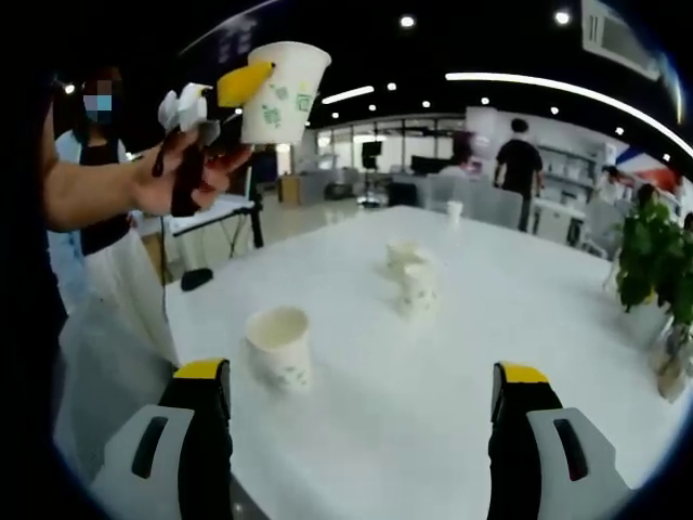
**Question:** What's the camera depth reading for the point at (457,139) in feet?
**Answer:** 8.0 feet

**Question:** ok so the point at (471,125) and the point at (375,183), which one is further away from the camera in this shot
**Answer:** the point at (375,183)

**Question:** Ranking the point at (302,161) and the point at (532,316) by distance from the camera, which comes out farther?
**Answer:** the point at (302,161)

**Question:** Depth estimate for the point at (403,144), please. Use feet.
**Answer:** 17.8 feet

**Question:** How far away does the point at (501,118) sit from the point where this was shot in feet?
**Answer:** 11.4 feet

